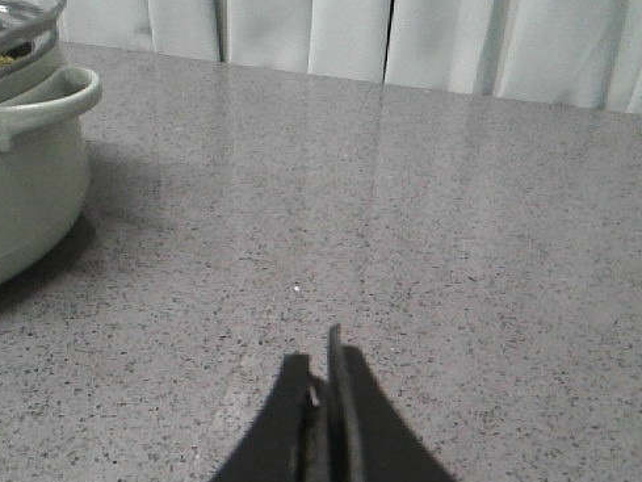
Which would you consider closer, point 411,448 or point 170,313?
point 411,448

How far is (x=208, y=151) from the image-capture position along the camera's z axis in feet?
1.880

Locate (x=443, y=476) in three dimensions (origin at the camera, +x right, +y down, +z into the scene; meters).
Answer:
(0.014, 0.027, 0.076)

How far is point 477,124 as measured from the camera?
65.9 centimetres

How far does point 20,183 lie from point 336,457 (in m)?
0.319

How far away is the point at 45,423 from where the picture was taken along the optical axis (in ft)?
1.037

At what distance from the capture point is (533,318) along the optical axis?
1.333 feet

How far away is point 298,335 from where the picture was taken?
14.93 inches

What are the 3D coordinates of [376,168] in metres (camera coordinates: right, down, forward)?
(0.048, -0.063, 0.563)

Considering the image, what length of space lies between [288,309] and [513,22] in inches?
17.92

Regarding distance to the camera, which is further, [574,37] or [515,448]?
[574,37]

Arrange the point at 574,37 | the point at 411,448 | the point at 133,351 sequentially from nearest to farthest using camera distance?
the point at 411,448, the point at 133,351, the point at 574,37

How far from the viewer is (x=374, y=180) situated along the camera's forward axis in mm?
544

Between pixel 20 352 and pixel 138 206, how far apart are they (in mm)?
161

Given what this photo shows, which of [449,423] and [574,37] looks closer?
[449,423]

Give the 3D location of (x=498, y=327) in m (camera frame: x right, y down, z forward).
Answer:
(0.108, 0.053, 0.397)

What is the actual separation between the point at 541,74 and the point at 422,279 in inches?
14.90

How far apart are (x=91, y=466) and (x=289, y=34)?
569 mm

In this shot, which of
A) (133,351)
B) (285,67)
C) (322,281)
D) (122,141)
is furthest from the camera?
(285,67)

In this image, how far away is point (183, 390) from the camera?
33.9 centimetres

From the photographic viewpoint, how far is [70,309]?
15.20 inches

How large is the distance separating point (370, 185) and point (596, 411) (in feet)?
0.840

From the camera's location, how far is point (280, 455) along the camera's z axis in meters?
0.081
